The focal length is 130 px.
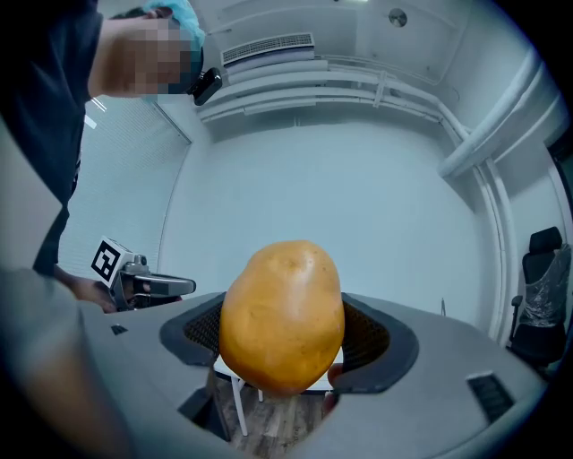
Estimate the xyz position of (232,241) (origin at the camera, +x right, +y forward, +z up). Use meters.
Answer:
(-0.457, 1.093, -0.125)

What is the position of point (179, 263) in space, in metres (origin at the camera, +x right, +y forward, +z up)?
(-1.013, 1.063, -0.344)

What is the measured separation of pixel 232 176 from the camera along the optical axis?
1.306m

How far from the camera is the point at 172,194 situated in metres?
1.022

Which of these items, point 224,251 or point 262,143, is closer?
point 224,251

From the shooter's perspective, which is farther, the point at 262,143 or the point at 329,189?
the point at 262,143

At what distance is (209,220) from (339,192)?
4.021 ft

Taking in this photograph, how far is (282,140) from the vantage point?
4.413ft

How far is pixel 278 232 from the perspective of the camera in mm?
1064

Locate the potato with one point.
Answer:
(282,316)

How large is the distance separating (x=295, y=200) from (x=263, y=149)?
738mm

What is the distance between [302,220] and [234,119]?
1809mm

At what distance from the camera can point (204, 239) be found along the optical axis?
114.1 centimetres

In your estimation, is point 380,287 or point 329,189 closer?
point 380,287

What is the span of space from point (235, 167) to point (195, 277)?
3.829 ft

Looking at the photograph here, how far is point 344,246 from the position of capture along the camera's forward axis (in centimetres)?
96.5

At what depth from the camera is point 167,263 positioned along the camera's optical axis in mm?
930

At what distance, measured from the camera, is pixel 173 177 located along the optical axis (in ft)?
3.369
